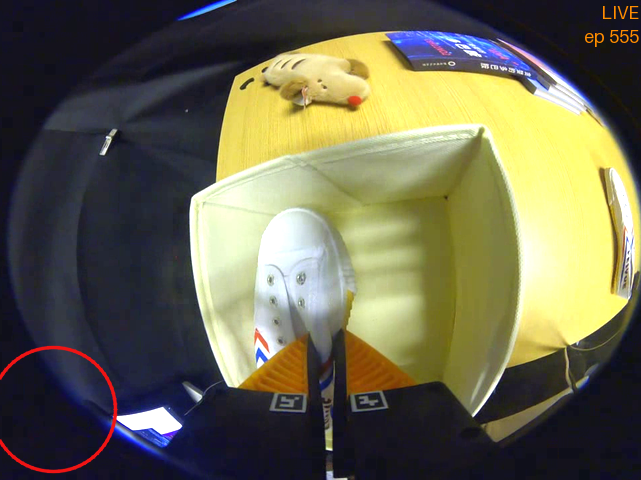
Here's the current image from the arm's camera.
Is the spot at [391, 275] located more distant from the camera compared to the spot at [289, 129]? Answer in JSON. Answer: {"value": false}
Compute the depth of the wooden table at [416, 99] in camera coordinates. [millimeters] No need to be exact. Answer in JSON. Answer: {"value_mm": 241}
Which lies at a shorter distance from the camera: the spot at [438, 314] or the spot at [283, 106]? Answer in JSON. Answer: {"value": "spot at [438, 314]"}
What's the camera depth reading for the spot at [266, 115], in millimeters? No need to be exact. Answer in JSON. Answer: {"value_mm": 356}
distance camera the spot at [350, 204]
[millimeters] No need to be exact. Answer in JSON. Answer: {"value_mm": 245}
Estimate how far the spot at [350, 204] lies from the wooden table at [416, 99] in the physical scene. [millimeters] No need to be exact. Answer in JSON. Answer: {"value_mm": 224}
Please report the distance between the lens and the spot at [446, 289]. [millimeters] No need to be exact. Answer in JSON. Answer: {"value_mm": 224}
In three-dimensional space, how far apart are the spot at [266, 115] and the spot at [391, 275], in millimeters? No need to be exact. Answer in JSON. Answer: {"value_mm": 395}
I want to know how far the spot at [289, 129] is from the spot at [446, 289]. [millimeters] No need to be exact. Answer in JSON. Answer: {"value_mm": 364}
